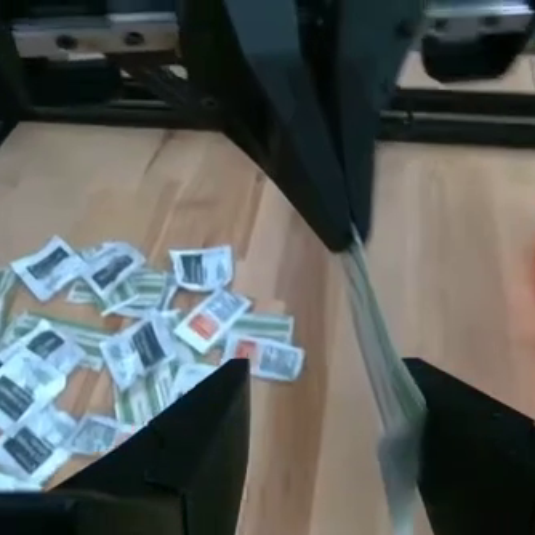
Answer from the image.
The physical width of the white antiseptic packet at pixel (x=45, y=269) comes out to 2.0 inches.
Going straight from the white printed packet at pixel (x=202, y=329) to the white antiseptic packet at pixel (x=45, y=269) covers 6.5 inches.
